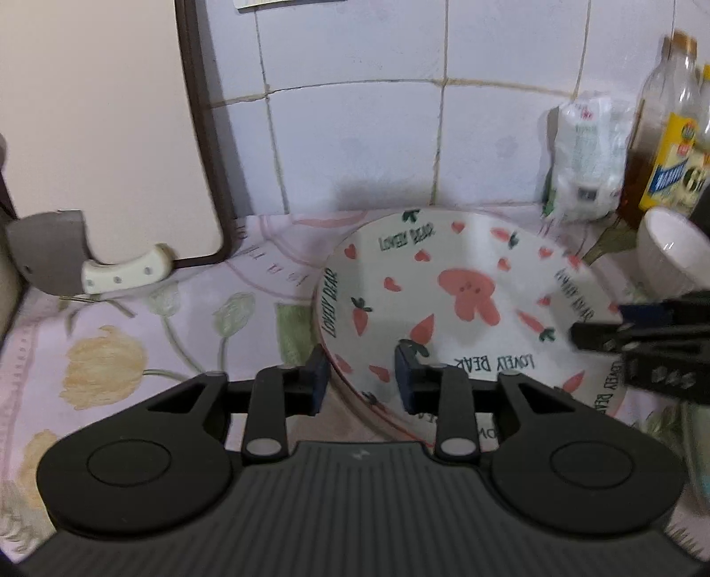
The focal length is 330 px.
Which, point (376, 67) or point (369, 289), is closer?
point (369, 289)

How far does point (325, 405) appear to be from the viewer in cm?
18.8

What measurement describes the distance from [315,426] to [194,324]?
126 millimetres

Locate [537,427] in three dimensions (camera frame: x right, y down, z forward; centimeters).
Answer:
(4.1, 3.5, 6.2)

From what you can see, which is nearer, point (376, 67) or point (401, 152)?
point (376, 67)

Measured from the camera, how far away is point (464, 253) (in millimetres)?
238

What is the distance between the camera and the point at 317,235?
0.297m

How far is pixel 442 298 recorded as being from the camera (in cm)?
21.0

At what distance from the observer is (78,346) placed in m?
0.211

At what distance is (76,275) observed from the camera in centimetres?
25.0

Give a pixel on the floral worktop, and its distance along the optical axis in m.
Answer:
(133,319), 0.233 m

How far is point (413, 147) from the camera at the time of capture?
29.0 cm

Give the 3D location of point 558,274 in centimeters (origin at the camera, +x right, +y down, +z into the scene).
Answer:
(14.6, -0.1, 20.8)

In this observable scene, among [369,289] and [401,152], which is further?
[401,152]

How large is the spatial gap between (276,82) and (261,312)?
18.8 cm

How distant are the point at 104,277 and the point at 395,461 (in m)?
0.317

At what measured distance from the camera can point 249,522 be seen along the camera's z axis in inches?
1.60

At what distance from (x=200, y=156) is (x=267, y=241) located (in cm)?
10.0
